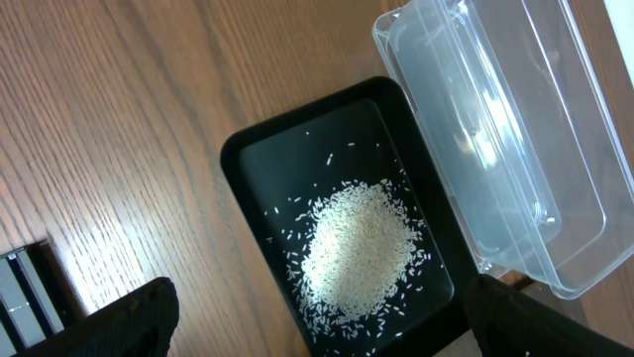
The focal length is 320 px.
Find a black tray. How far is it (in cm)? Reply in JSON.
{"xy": [248, 158], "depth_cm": 30.4}
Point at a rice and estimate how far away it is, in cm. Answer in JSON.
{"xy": [359, 243], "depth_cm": 33.2}
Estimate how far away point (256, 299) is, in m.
0.303
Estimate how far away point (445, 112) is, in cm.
31.5
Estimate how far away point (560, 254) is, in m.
0.333
